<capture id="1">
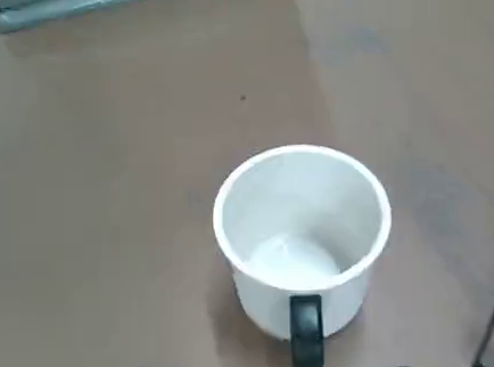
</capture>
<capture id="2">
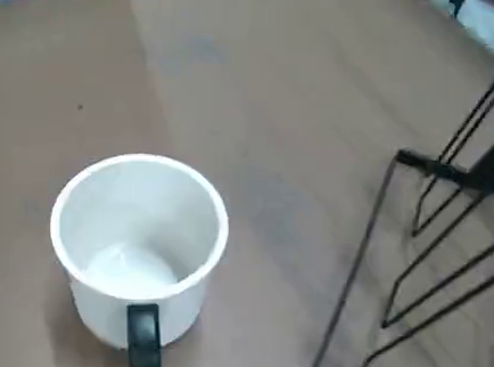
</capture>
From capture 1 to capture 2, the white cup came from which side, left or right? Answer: right
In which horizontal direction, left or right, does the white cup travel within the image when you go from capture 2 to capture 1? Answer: right
